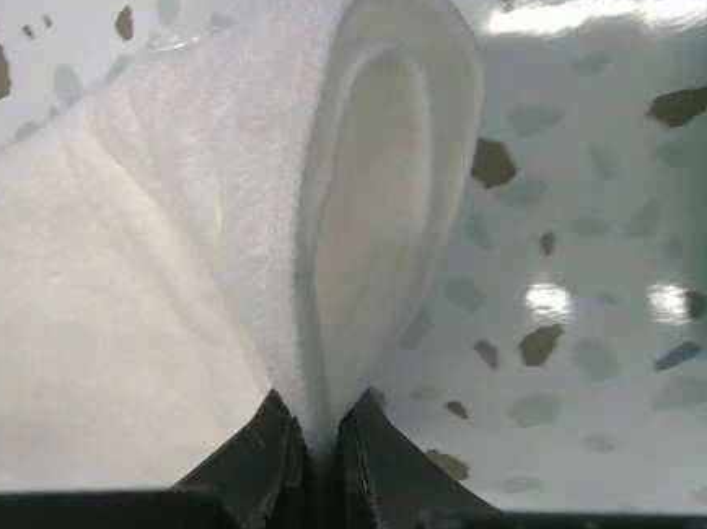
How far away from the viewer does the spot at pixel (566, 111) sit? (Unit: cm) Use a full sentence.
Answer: The spot at pixel (566, 111) lies at roughly 21.5 centimetres from the camera.
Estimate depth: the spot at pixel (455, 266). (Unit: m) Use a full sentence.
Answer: The distance between the lens and the spot at pixel (455, 266) is 0.242 metres.
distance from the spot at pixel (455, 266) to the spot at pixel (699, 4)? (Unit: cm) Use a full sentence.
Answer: The real-world distance between the spot at pixel (455, 266) and the spot at pixel (699, 4) is approximately 11.0 centimetres.
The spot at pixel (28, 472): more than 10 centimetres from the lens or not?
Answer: Yes
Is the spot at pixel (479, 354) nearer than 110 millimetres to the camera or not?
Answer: No
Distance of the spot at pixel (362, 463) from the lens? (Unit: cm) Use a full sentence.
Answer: The camera sees the spot at pixel (362, 463) at a depth of 8.8 centimetres.
